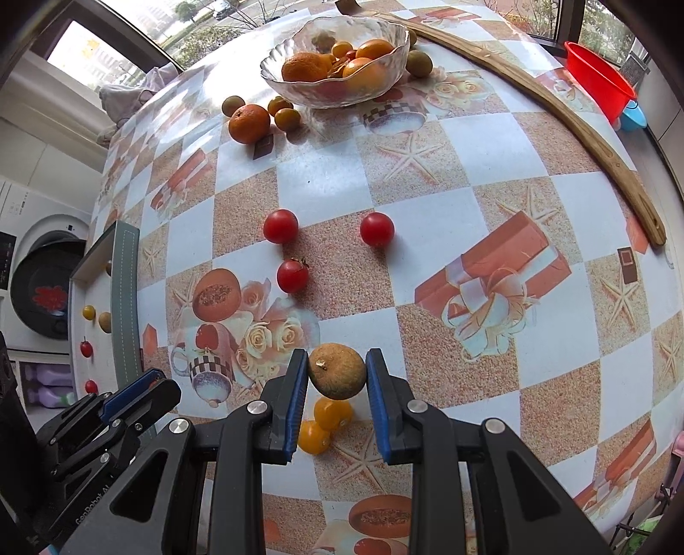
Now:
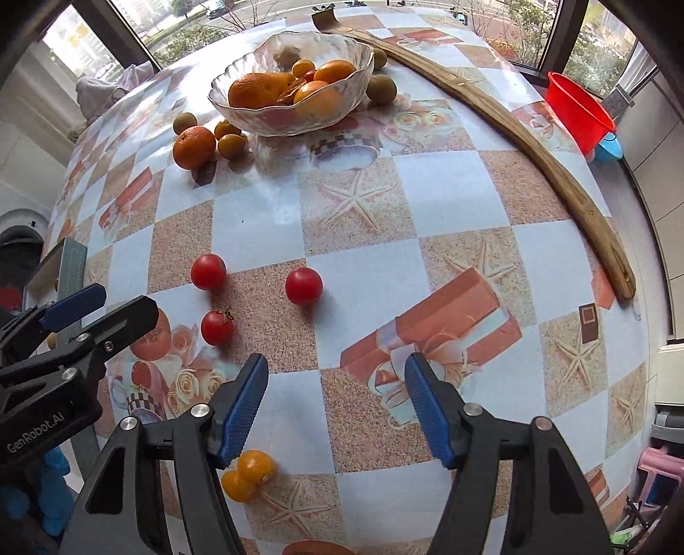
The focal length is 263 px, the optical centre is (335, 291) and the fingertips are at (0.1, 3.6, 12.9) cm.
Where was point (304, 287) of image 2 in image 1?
[378, 229]
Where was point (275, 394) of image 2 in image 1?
[352, 334]
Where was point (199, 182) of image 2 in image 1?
[257, 154]
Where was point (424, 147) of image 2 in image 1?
[465, 111]
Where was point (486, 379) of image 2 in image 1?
[544, 311]
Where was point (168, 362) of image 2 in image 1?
[237, 319]
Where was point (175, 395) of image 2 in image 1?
[245, 351]
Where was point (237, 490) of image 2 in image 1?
[312, 440]
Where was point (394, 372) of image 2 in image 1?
[464, 305]
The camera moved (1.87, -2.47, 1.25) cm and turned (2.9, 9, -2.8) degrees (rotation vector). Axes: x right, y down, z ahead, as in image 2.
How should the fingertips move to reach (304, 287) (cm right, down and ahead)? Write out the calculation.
Match in image 1: (378, 229)
Lens distortion: small
Corrected for the turn = (378, 229) rotated by (-2.9, -9, 2.8) degrees = (339, 245)
Disparity in y = 245 - 287 = -42 px
Pixels from centre = 245 - 291 = -46 px
Depth = (focal length * move down - pixels from centre * move ahead) / disparity = (263 * (-2.47) - (-46) * 1.25) / (-42) = (-649.61 - (-57.5)) / (-42) = -592.11 / (-42) = 14.1 cm
Right of the camera = (x - centre x) * depth / focal length = (304 - 335) * 14.1 / 263 = -1.7 cm
Down from the camera = (y - centre y) * depth / focal length = (287 - 291) * 14.1 / 263 = -0.2 cm
From the fingertips = (right, down, depth) - fingertips = (-1.7, -0.2, 14.1) - (0.1, 3.6, 12.9) = (-1.8, -3.8, 1.2) cm
Between the fingers? no
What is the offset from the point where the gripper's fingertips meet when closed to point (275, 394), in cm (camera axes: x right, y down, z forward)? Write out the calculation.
Match in image 1: (352, 334)
Lens distortion: too large to triangulate
Depth ≈ 13.8 cm
Right of the camera ≈ -3.4 cm
Down from the camera ≈ 5.8 cm
From the fingertips = (right, down, depth) - fingertips = (-3.4, 5.8, 13.8) - (0.1, 3.6, 12.9) = (-3.5, 2.2, 0.9) cm
Between the fingers? no
